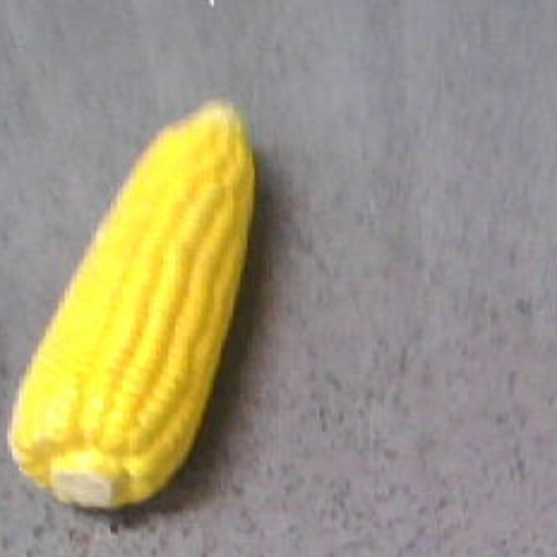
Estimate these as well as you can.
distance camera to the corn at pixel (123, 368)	34 cm
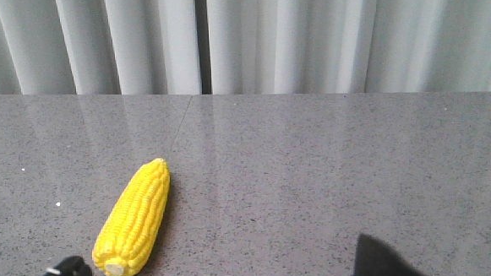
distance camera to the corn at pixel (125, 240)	37 cm
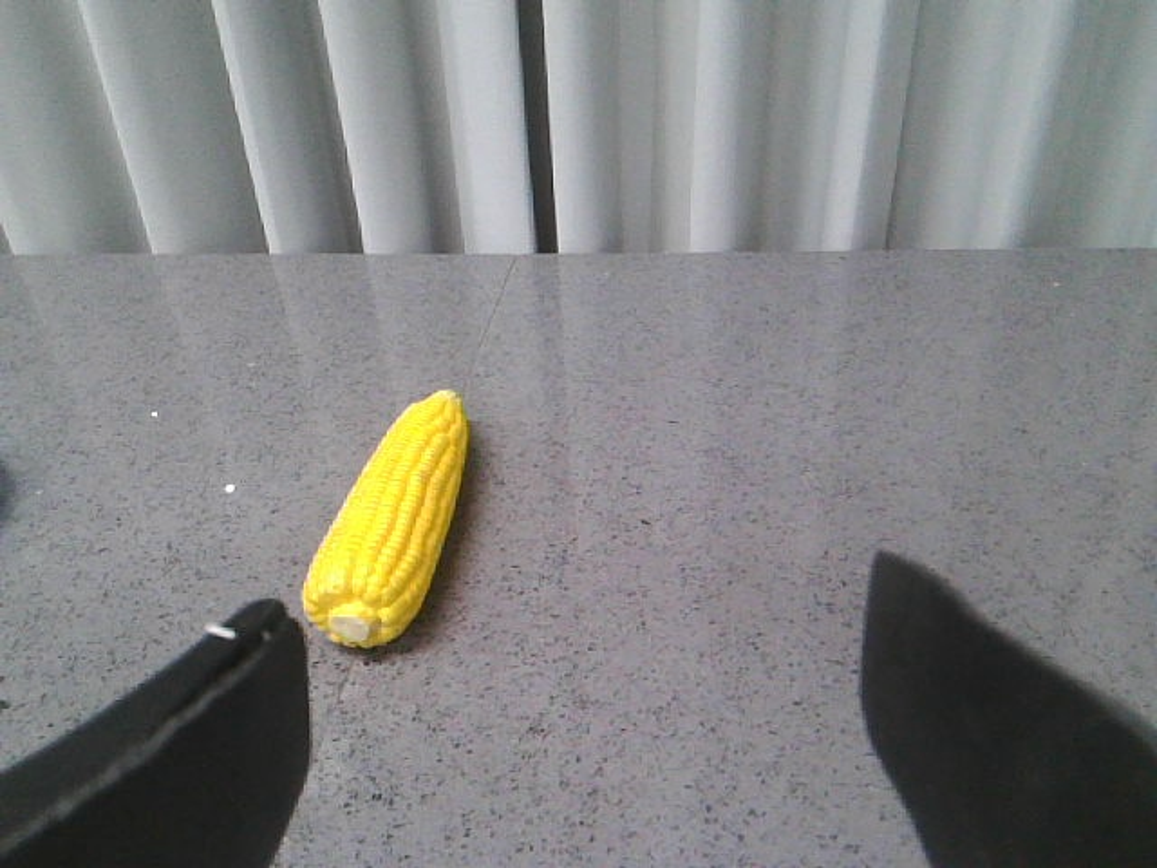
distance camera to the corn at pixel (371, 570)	37 cm
